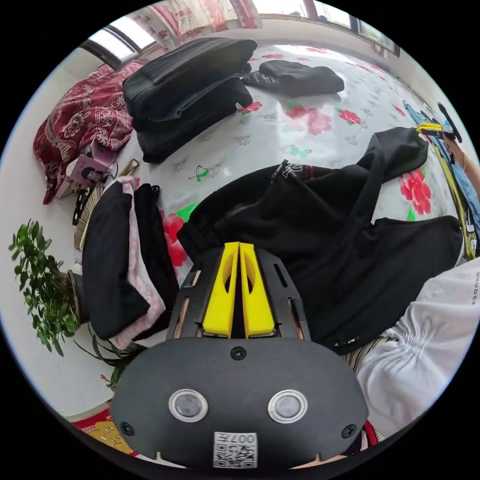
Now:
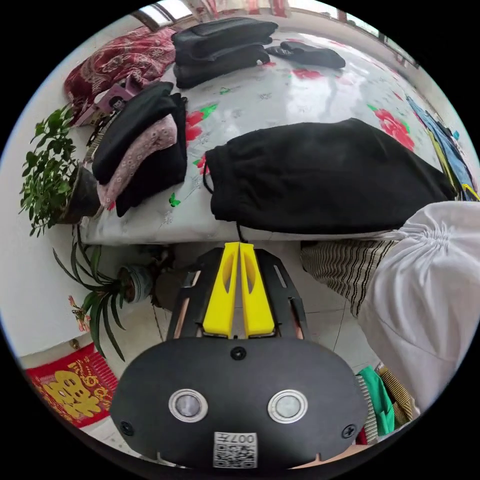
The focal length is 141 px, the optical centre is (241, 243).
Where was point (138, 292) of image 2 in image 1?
hidden
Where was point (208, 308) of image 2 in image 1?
on the gripper
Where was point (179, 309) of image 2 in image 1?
on the gripper
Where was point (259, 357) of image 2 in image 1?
on the gripper
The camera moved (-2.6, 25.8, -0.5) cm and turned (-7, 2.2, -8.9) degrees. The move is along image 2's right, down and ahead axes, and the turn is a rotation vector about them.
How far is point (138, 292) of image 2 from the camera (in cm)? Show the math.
Same point in image 1: hidden, so can't triangulate
Depth by eye ≈ 69.2 cm
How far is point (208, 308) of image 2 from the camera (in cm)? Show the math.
Same point in image 1: it moves with the camera, so can't triangulate
Depth by eye ≈ 6.9 cm
